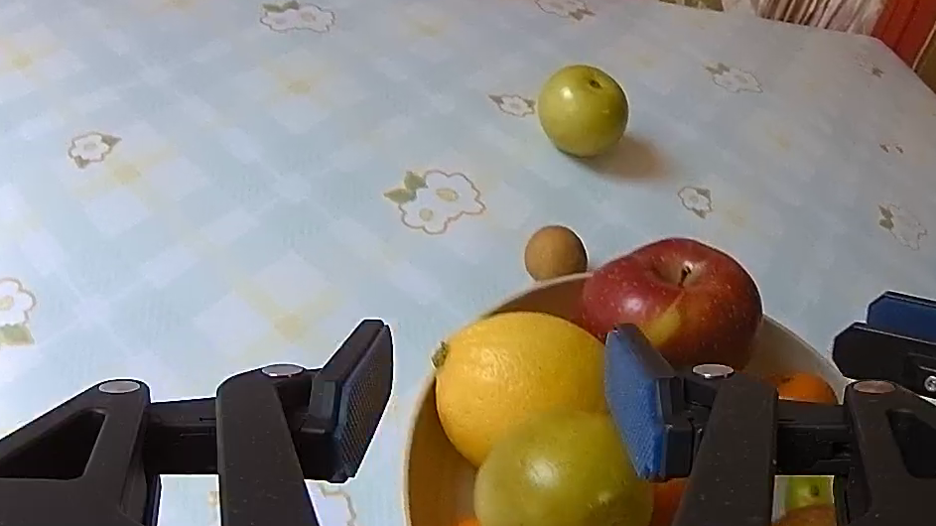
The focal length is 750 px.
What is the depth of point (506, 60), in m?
0.455
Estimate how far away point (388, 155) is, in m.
0.357
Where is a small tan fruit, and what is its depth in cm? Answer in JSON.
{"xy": [556, 254], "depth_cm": 30.8}
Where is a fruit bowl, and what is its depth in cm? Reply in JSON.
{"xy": [440, 478], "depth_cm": 21.8}
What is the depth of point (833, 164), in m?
0.470
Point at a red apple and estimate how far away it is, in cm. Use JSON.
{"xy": [688, 295], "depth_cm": 24.6}
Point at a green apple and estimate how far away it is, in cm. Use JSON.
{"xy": [584, 111], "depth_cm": 37.4}
